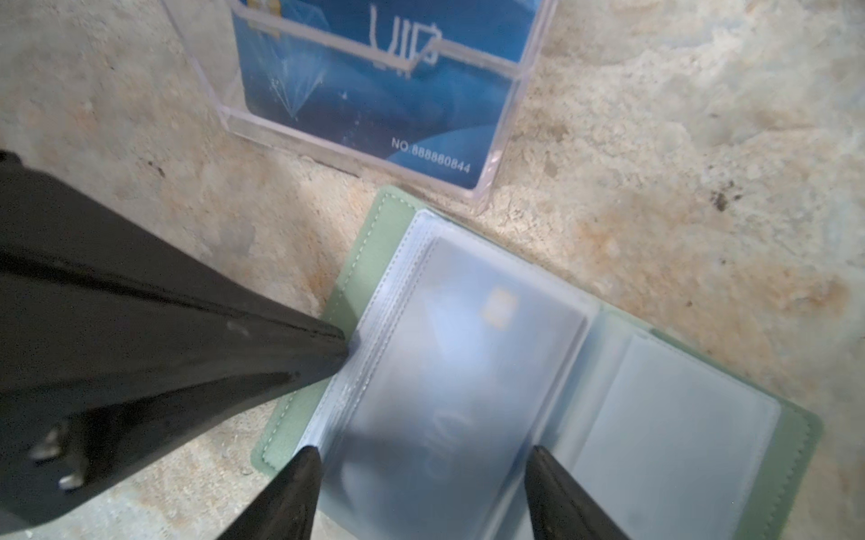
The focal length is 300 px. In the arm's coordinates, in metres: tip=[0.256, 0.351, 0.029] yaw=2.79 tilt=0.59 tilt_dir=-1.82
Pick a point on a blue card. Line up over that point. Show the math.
Blue card: at (467, 365)
Where the gripper would land: (414, 460)
Offset right in the picture ≈ 0.017 m
Offset up in the picture ≈ 0.029 m
Picture right, in the arm's axes = (cos(yaw), sin(yaw)) = (cos(2.79), sin(2.79)) = (-0.939, 0.344)
Picture up, in the arm's axes = (-sin(yaw), cos(yaw)) = (-0.344, -0.939)
Move = offset right × picture right + offset up × picture up = 0.017 × (-0.939, 0.344) + 0.029 × (-0.344, -0.939) = (-0.026, -0.021) m
Target = tip + move = (0.256, 0.351) + (-0.026, -0.021) = (0.230, 0.330) m
Length of the move = √((-0.026)² + (-0.021)²) = 0.033 m
Lined up before moving (within 0.02 m)? 0.033 ≥ 0.02, so no
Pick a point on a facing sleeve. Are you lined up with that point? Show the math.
Facing sleeve: at (674, 421)
Where the gripper would land: (414, 460)
Offset right in the picture ≈ 0.082 m
Offset up in the picture ≈ 0.012 m
Picture right, in the arm's axes = (cos(yaw), sin(yaw)) = (cos(2.79), sin(2.79)) = (-0.939, 0.344)
Picture up, in the arm's axes = (-sin(yaw), cos(yaw)) = (-0.344, -0.939)
Move = offset right × picture right + offset up × picture up = 0.082 × (-0.939, 0.344) + 0.012 × (-0.344, -0.939) = (-0.081, 0.017) m
Target = tip + move = (0.256, 0.351) + (-0.081, 0.017) = (0.175, 0.368) m
Length of the move = √((-0.081)² + 0.017²) = 0.083 m
Lined up (within 0.02 m)? 0.083 ≥ 0.02, so no
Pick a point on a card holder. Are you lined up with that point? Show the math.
Card holder: at (374, 243)
Where the gripper would land: (414, 460)
Offset right in the picture ≈ -0.014 m
Offset up in the picture ≈ 0.066 m
Picture right, in the arm's axes = (cos(yaw), sin(yaw)) = (cos(2.79), sin(2.79)) = (-0.939, 0.344)
Picture up, in the arm's axes = (-sin(yaw), cos(yaw)) = (-0.344, -0.939)
Move = offset right × picture right + offset up × picture up = -0.014 × (-0.939, 0.344) + 0.066 × (-0.344, -0.939) = (-0.010, -0.067) m
Target = tip + move = (0.256, 0.351) + (-0.010, -0.067) = (0.246, 0.284) m
Length of the move = √((-0.010)² + (-0.067)²) = 0.068 m
Lined up (within 0.02 m)? 0.068 ≥ 0.02, so no
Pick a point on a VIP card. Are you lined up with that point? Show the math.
VIP card: at (374, 93)
Where the gripper would land: (414, 460)
Offset right in the picture ≈ -0.011 m
Offset up in the picture ≈ 0.105 m
Picture right, in the arm's axes = (cos(yaw), sin(yaw)) = (cos(2.79), sin(2.79)) = (-0.939, 0.344)
Picture up, in the arm's axes = (-sin(yaw), cos(yaw)) = (-0.344, -0.939)
Move = offset right × picture right + offset up × picture up = -0.011 × (-0.939, 0.344) + 0.105 × (-0.344, -0.939) = (-0.026, -0.102) m
Target = tip + move = (0.256, 0.351) + (-0.026, -0.102) = (0.230, 0.249) m
Length of the move = √((-0.026)² + (-0.102)²) = 0.105 m
Lined up (within 0.02 m)? 0.105 ≥ 0.02, so no
